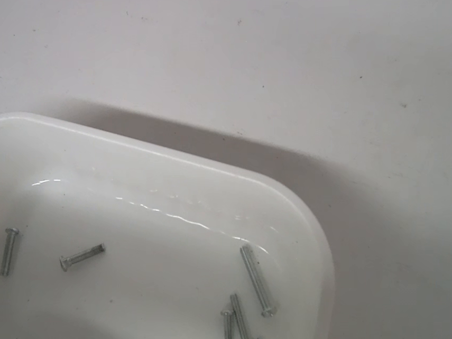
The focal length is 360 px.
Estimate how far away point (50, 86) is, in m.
0.330
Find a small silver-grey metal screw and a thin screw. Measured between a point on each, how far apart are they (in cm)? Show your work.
Small silver-grey metal screw: pixel (90, 253), depth ≈ 25.5 cm
Thin screw: pixel (234, 297), depth ≈ 22.8 cm
Difference across the image ≈ 10.2 cm
Depth difference = 25.5 - 22.8 = 2.7 cm
Distance = √(difference across the image² + depth difference²) = √(10.2² + 2.7²) = 10.6 cm
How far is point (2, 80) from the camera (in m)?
0.344
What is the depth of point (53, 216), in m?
0.273
